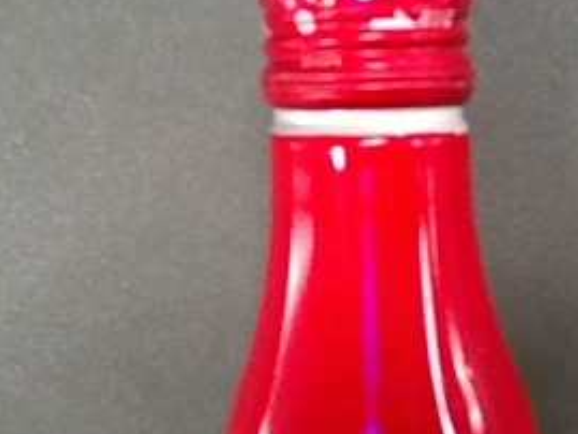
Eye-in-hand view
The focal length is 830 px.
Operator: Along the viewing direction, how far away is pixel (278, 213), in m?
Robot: 0.111
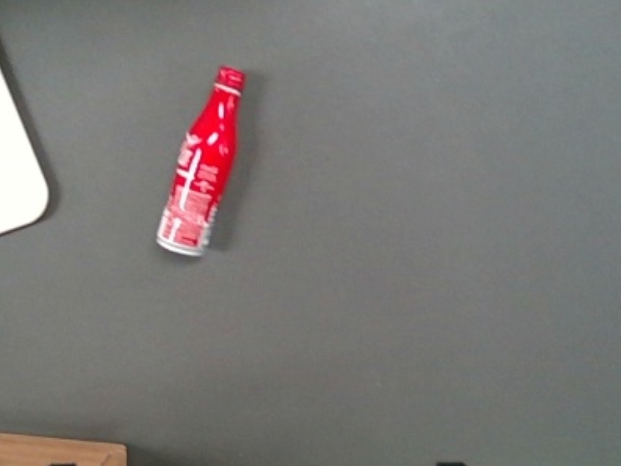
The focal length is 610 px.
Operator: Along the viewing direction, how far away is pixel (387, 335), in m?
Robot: 0.649
